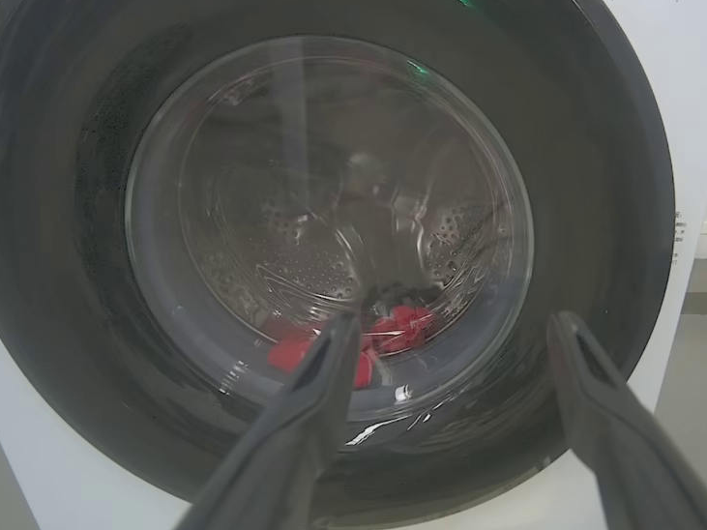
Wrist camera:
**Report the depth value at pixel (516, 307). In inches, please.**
14.5

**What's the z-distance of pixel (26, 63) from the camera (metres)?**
0.303

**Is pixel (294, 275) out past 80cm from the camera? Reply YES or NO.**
NO

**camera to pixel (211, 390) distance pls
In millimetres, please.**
425

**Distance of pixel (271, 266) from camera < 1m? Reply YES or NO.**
YES

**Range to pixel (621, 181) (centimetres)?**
28.6

